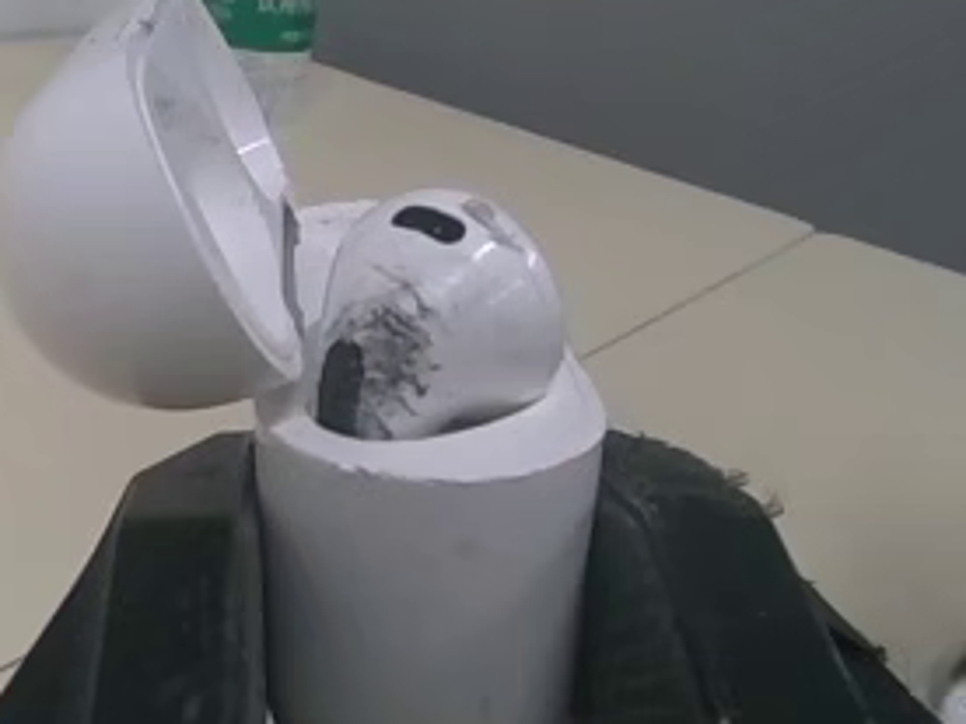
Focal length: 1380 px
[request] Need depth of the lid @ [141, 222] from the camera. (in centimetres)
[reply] about 7 centimetres
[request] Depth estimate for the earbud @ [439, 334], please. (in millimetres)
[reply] about 75 millimetres
